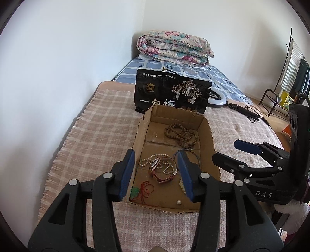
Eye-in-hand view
- Of pixel x=159, y=213 and the box at x=210, y=134, which sits deeper in the scene?
= box at x=210, y=134
- What is the depth value of pixel x=247, y=144 in millimetres?
= 162
- I'd like to know how much farther pixel x=164, y=24 is than pixel x=179, y=128 from where the camera is. (Unit: millimetres)
= 772
